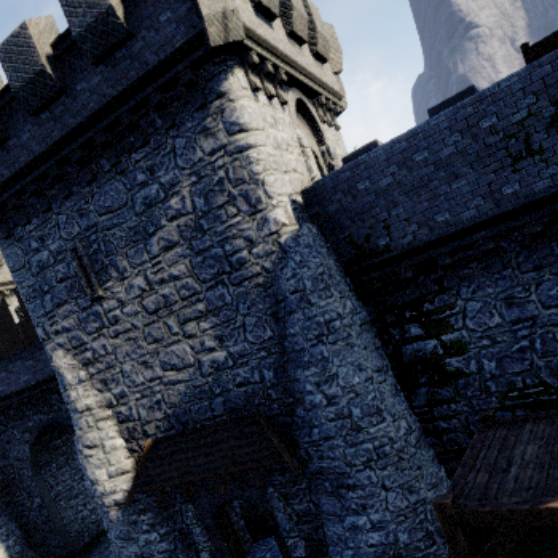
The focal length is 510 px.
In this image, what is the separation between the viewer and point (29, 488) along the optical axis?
900 inches

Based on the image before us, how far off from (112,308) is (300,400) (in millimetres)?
6535

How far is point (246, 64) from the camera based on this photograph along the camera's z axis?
45.5ft

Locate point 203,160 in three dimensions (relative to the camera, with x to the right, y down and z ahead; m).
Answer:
(-2.00, -2.95, 13.73)

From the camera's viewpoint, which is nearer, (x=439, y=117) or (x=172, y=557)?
(x=439, y=117)

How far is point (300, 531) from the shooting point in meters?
14.0

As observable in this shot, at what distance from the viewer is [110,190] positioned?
14878 mm

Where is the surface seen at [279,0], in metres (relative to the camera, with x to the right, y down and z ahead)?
(-0.08, -8.11, 16.99)

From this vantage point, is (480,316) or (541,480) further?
(480,316)

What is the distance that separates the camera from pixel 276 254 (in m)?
13.3

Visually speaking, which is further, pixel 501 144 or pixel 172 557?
pixel 172 557

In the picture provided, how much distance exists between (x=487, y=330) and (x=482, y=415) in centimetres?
225

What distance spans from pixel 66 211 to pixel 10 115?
298 centimetres

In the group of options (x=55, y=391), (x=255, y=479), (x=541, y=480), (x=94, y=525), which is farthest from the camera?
(x=94, y=525)

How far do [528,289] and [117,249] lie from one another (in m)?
10.9

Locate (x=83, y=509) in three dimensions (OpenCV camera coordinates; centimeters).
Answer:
(-1006, 1180, 2396)

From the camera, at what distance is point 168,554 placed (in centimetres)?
1542

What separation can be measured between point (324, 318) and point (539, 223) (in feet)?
16.6

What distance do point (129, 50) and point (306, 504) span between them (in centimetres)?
1283

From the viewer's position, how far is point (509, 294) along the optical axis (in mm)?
12785

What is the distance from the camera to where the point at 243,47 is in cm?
1344

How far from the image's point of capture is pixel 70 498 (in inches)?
928

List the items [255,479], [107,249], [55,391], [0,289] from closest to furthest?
[255,479] → [107,249] → [55,391] → [0,289]
